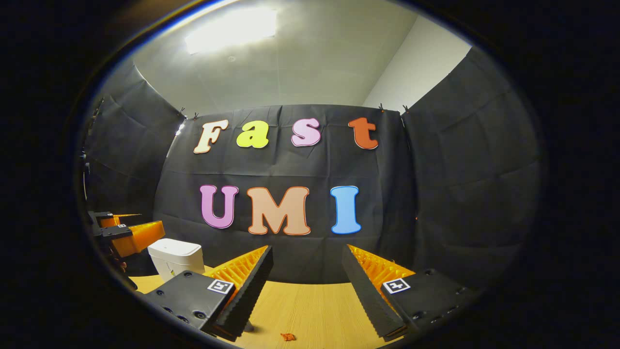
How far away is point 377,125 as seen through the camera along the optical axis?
40.51 inches

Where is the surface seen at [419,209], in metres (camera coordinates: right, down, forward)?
(0.732, 0.145, 0.838)

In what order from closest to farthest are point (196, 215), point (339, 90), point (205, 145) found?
point (196, 215)
point (205, 145)
point (339, 90)

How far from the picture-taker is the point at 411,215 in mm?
828

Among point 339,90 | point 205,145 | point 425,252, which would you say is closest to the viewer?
point 425,252

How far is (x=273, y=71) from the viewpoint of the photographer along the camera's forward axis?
5.707 feet

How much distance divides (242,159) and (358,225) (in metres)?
0.83

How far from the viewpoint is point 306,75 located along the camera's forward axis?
1873mm

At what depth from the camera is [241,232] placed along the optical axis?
0.82 metres

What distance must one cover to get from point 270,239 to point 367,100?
2.84 m

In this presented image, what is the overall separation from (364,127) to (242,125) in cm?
91.5

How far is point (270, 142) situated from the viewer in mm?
987

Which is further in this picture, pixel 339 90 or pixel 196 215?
pixel 339 90

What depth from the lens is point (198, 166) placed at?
942mm

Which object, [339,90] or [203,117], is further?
[339,90]

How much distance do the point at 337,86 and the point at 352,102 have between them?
0.53 m

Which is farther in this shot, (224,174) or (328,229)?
(224,174)

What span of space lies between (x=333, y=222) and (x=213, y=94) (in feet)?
9.96

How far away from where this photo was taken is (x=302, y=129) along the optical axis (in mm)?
1003

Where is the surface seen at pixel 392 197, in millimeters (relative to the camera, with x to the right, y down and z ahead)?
(512, 51, 853)

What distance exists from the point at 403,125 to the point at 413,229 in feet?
3.09

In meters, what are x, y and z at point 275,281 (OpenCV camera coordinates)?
(-0.176, 0.593, 0.758)

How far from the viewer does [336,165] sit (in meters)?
0.91
